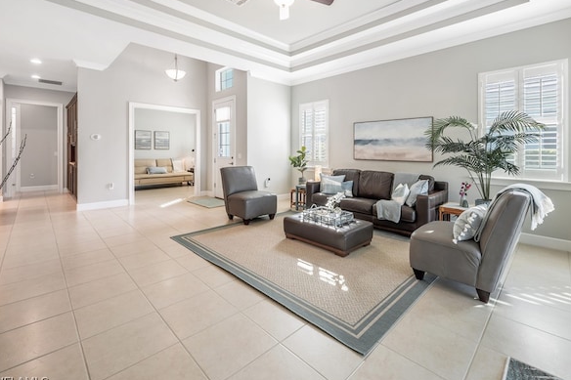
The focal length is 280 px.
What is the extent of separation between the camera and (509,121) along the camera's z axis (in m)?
3.55

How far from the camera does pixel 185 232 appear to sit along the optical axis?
14.4ft

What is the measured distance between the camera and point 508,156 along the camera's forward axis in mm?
3873

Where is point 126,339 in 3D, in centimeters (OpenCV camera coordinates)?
(-105, 99, 193)

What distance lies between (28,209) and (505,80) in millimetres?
8842

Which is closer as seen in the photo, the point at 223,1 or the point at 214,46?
the point at 223,1

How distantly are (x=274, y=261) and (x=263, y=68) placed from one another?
463 centimetres

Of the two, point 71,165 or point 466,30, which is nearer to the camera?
point 466,30

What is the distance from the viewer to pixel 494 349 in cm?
179

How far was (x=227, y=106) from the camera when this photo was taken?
7.20 metres

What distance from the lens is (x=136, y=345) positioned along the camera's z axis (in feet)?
6.14

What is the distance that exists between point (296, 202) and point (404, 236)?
2.43 meters

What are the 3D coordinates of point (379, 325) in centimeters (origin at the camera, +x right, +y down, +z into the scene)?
(68, 98, 204)

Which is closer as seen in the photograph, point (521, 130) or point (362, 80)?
point (521, 130)

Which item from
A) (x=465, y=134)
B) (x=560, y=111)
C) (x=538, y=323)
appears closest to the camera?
(x=538, y=323)

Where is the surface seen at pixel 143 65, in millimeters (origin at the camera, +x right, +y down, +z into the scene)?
(-3308, -2898, 6668)

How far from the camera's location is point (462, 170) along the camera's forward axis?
442cm

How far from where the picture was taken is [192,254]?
137 inches

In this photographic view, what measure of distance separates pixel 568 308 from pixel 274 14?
198 inches

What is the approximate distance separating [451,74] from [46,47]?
677 cm

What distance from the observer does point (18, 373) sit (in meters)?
1.64

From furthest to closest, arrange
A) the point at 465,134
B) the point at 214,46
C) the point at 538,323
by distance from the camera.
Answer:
the point at 214,46
the point at 465,134
the point at 538,323

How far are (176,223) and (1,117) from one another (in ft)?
18.9
